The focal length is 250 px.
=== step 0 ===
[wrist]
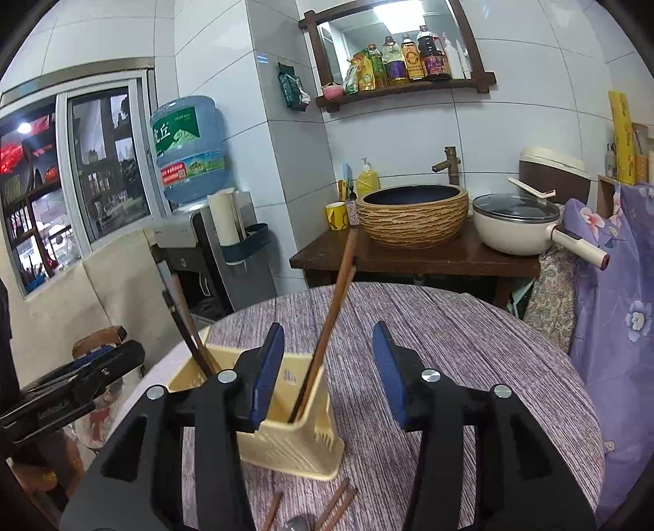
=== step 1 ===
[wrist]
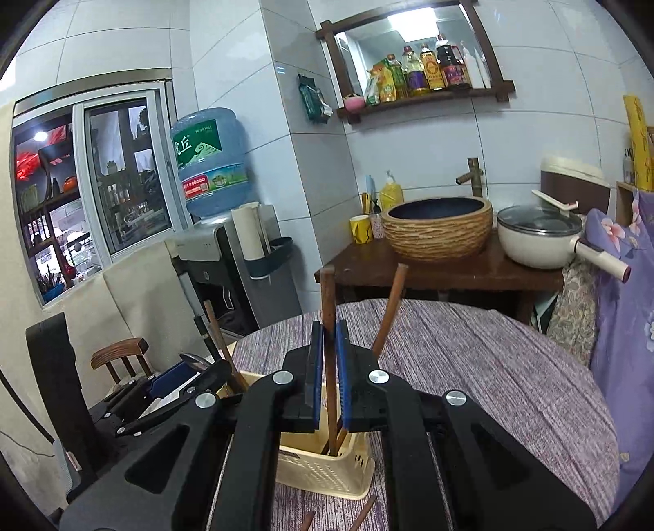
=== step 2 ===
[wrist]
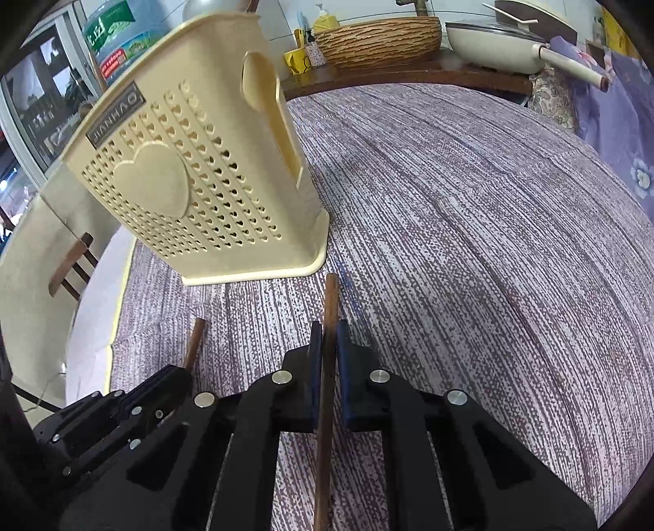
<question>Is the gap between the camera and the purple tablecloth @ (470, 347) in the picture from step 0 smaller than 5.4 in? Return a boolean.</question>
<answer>false</answer>
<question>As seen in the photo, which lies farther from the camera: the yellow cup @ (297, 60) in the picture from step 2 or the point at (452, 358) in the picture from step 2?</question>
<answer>the yellow cup @ (297, 60) in the picture from step 2</answer>
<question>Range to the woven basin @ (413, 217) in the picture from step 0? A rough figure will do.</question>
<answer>25 in</answer>
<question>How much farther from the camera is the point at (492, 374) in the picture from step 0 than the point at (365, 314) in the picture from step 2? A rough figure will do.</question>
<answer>5 in</answer>
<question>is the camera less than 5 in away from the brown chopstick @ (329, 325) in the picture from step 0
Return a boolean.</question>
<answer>false</answer>
